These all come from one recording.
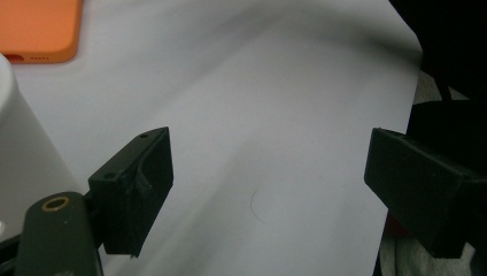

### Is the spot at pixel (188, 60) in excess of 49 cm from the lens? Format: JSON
{"estimate": false}

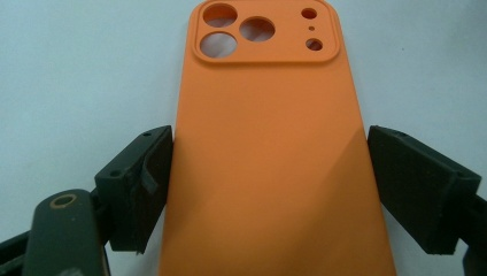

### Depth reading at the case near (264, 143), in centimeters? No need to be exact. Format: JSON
{"estimate_cm": 8}

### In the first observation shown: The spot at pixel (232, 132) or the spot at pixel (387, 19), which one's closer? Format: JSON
{"estimate": "spot at pixel (232, 132)"}

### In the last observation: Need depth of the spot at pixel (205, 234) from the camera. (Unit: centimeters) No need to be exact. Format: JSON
{"estimate_cm": 7}

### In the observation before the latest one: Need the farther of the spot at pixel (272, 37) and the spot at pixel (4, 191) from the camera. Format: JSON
{"estimate": "spot at pixel (272, 37)"}

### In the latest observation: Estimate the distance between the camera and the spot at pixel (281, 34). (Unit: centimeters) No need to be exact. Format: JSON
{"estimate_cm": 10}

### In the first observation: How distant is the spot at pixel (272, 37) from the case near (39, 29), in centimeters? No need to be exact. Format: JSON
{"estimate_cm": 20}

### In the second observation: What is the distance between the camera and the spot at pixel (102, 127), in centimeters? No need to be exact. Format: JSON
{"estimate_cm": 11}

